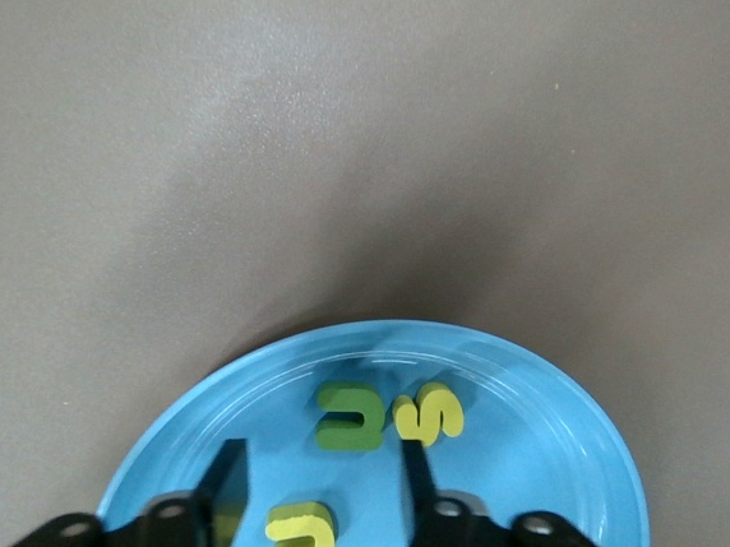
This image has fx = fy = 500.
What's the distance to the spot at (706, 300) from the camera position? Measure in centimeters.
Somewhere near 19.5 centimeters.

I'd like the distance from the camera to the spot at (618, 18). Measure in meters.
Roughly 0.172 meters.

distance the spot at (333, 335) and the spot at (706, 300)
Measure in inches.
Approximately 5.9 inches.

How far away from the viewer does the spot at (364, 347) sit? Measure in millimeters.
Depth: 165 millimeters.

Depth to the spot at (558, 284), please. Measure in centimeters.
It's about 18.6 centimeters away.

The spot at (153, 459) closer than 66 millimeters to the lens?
No

